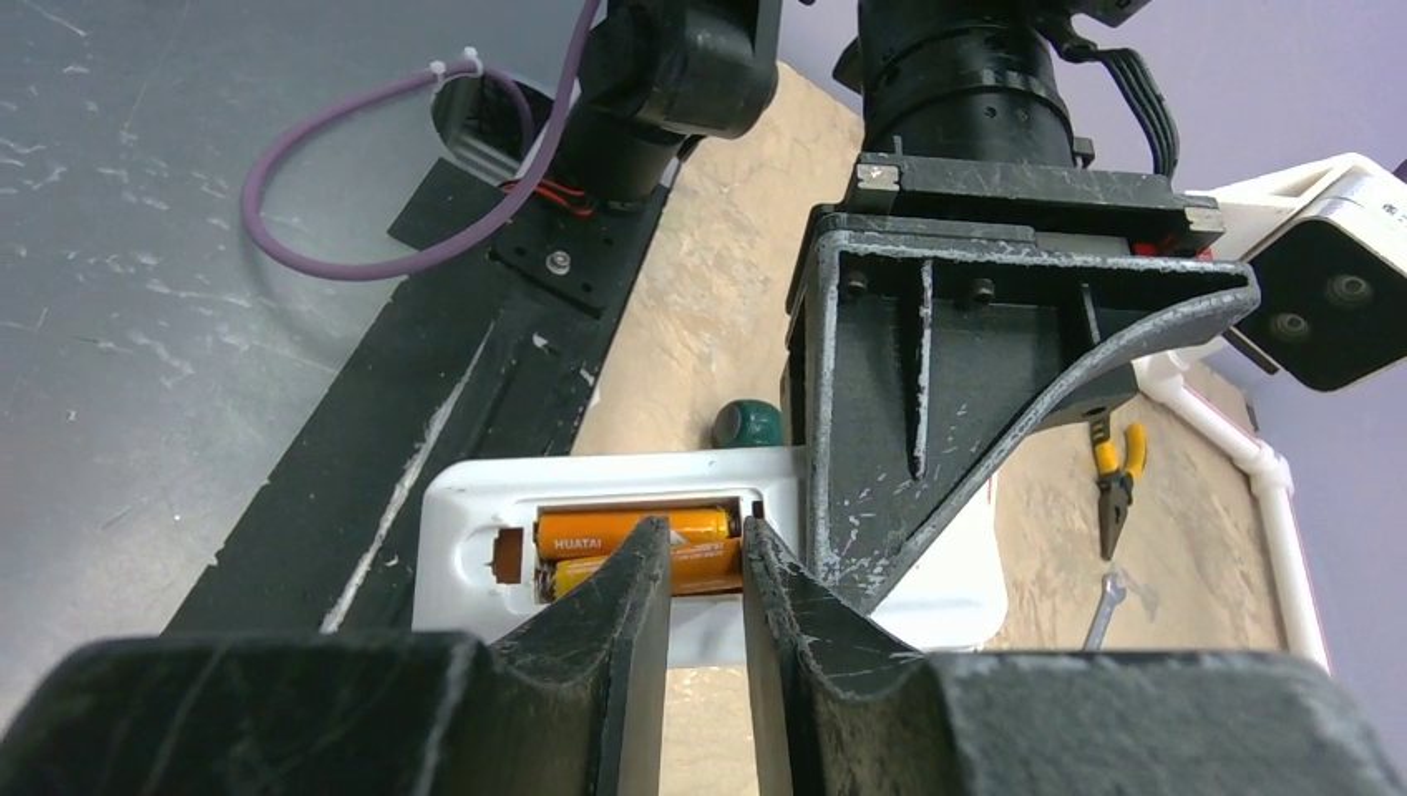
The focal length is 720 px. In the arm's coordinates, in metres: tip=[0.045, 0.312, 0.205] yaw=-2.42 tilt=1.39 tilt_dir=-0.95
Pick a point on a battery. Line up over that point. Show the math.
Battery: pixel (578, 534)
Spot straight below the gripper: (697, 542)
Gap right in the picture ≈ -0.021 m
Gap up in the picture ≈ 0.002 m
Picture right, in the arm's axes = (cos(yaw), sin(yaw)) = (cos(-2.42), sin(-2.42)) = (-0.751, -0.661)
Picture up, in the arm's axes = (-sin(yaw), cos(yaw)) = (0.661, -0.751)
Move = gap right × picture right + gap up × picture up = -0.021 × (-0.751, -0.661) + 0.002 × (0.661, -0.751) = (0.017, 0.012) m
Target = tip + move = (0.045, 0.312) + (0.017, 0.012) = (0.062, 0.324) m
Distance to move = √(0.017² + 0.012²) = 0.021 m
Lined up before the move (within 0.02 m)? 0.021 ≥ 0.02, so no
